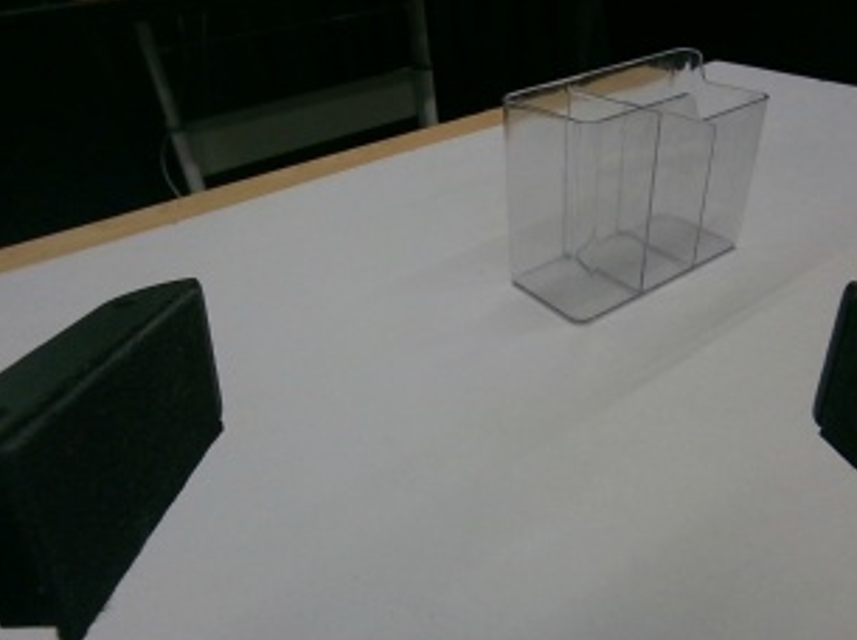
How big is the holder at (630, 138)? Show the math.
Actual size ~ 12.5 cm
Edges: (632, 62), (644, 289)
Size in the image = sqrt((644 - 632)**2 + (289 - 62)**2) = 227 px
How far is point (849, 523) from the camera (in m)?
0.205
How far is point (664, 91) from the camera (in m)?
0.343
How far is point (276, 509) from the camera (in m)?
0.230
